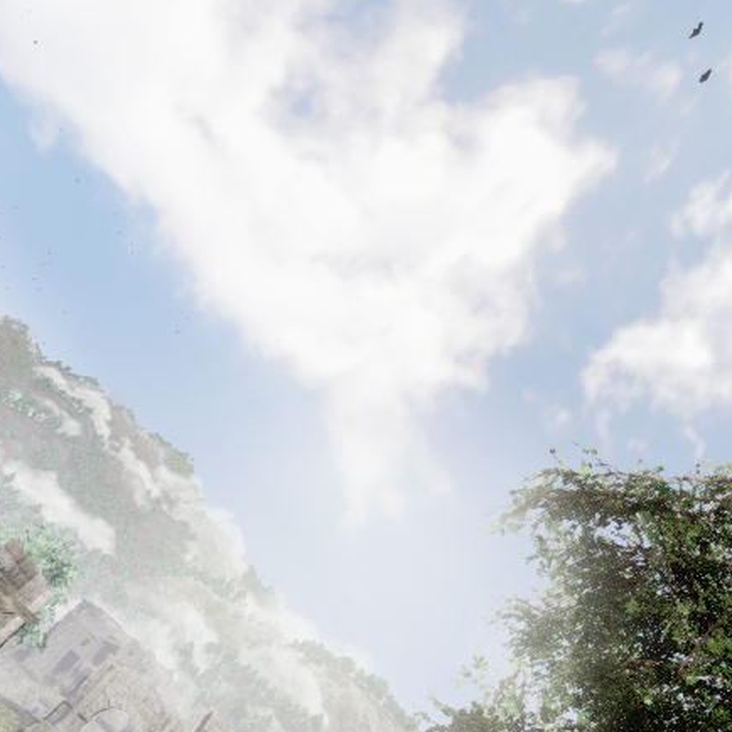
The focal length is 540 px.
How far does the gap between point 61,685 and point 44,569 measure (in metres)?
49.5

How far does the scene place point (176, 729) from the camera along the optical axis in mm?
35901

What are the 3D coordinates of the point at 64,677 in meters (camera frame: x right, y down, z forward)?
(-38.31, 40.01, 64.09)

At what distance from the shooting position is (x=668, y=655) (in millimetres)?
6804

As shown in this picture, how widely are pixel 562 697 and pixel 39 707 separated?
67.1 meters

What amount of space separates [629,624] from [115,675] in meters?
41.7

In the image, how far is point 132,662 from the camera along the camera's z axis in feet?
234

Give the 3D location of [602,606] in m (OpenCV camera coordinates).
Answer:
(3.19, 3.30, 7.04)

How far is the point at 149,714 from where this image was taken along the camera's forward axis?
35.9 metres

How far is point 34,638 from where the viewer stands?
27.8 metres

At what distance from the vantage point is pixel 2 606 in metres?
10.9

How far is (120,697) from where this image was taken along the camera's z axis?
1415 inches

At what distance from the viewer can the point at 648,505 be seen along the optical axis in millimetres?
5150

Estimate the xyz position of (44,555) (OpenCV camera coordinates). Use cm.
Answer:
(-2012, 1212, 3228)

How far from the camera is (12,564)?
58.1 ft
